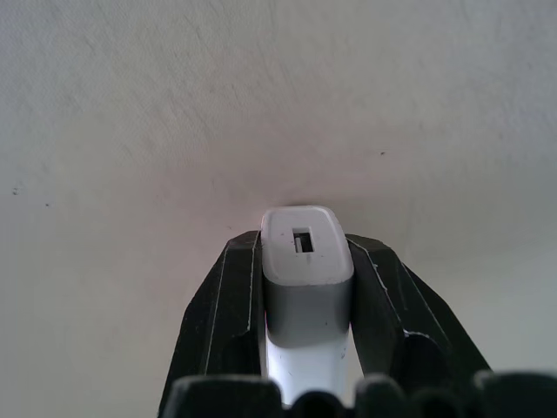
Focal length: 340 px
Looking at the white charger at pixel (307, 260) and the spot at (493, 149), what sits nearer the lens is the white charger at pixel (307, 260).
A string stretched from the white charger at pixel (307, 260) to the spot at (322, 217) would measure 1.8 cm.
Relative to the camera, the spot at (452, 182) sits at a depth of 11.3 cm.
